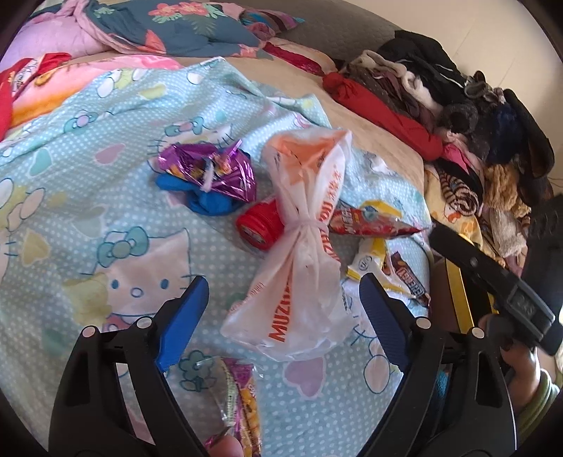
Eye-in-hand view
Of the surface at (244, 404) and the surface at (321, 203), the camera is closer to the surface at (244, 404).
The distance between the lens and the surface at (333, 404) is 10.8 cm.
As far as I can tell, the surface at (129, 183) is 13.6 cm from the camera.
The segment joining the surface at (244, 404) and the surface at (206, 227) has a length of 11.9 cm.
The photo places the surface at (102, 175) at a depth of 14.4 cm.
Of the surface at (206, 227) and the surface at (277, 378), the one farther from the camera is the surface at (206, 227).
